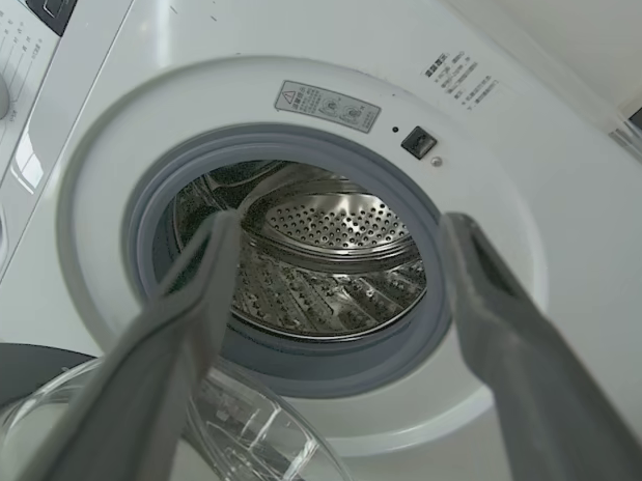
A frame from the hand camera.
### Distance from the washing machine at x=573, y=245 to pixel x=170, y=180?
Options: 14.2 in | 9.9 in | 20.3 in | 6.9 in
14.2 in

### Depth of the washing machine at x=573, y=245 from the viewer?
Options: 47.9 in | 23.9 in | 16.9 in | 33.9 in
16.9 in

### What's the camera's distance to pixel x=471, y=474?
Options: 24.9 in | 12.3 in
24.9 in

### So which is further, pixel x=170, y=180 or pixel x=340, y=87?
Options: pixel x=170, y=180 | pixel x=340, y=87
pixel x=170, y=180

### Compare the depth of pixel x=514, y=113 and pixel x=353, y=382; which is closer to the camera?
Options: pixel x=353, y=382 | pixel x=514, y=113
pixel x=514, y=113

